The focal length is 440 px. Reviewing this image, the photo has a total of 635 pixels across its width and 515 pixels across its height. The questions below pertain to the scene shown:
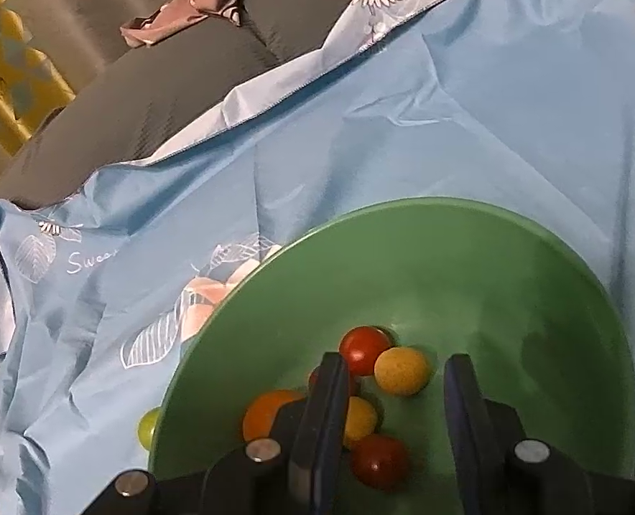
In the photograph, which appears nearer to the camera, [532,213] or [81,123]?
[532,213]

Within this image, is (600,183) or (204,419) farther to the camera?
(600,183)

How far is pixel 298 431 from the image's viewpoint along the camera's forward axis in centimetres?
8.9

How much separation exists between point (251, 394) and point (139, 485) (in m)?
0.170

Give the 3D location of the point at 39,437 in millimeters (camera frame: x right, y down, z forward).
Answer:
(-304, 185, 373)

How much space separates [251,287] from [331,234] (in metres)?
0.051

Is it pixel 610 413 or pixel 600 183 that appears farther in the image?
pixel 600 183

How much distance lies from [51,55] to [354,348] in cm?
106.4

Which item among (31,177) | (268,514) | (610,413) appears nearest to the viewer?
(268,514)

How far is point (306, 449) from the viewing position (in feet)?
0.274

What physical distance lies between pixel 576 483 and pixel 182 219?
0.514m

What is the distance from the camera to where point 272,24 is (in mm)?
522

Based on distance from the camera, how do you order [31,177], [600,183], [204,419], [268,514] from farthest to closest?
[31,177] → [600,183] → [204,419] → [268,514]

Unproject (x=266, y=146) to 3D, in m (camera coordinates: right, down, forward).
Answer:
(-0.062, -0.129, 0.508)

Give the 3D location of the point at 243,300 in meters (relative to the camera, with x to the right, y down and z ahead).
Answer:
(-0.040, 0.023, 0.233)

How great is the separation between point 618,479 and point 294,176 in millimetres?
389

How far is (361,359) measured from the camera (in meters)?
0.230

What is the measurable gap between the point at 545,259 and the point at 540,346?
2.05 inches

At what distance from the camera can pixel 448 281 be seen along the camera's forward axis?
0.696 ft

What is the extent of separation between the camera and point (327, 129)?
45.0 centimetres

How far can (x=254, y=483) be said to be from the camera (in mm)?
73

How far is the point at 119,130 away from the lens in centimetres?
55.6

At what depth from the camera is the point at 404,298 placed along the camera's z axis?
233mm
